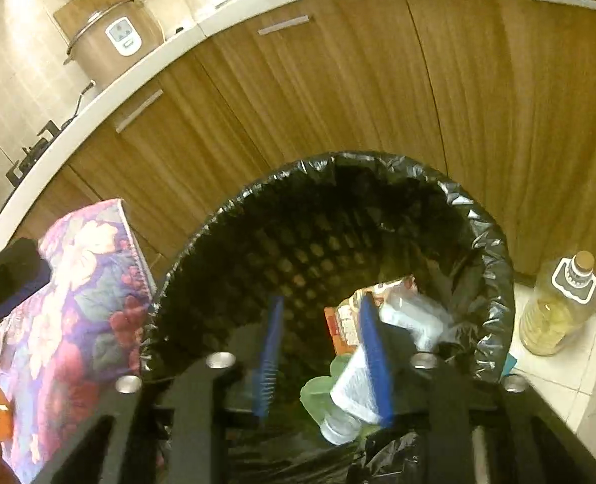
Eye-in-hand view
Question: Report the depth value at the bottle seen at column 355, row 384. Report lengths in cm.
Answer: 25.1 centimeters.

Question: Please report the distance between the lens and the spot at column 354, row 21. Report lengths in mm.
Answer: 391 millimeters.

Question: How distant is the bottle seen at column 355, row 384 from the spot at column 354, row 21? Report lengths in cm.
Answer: 49.7 centimeters.

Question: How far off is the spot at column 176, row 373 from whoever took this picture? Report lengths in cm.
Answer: 22.2 centimeters.

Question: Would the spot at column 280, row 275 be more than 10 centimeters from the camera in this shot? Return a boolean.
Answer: True

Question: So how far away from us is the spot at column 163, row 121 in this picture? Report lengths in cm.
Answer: 64.3 centimeters.

